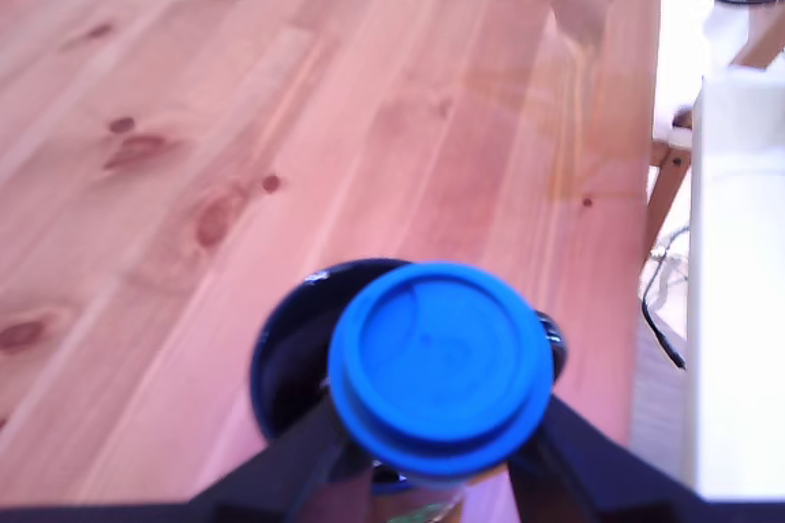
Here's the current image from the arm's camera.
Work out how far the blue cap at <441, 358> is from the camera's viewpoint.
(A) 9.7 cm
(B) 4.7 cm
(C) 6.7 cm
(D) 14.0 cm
A
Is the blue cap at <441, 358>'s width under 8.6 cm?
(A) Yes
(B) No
A
